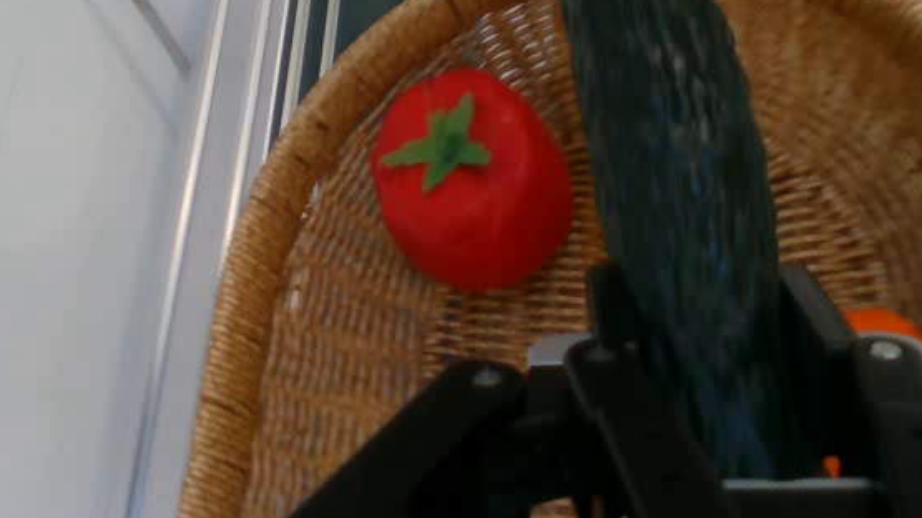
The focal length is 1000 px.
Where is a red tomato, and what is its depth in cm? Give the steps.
Pixel: (469, 176)
Endpoints: (408, 90), (531, 274)
Span in the image = √((531 − 408)² + (274 − 90)²) = 221 px
Real span ≈ 8.1 cm
Depth = focal length × real span / span in the image = 1000 × 8.1 / 221 = 36.7 cm
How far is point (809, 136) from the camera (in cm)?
35.6
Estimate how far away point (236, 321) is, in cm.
36.1
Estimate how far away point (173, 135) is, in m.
0.532
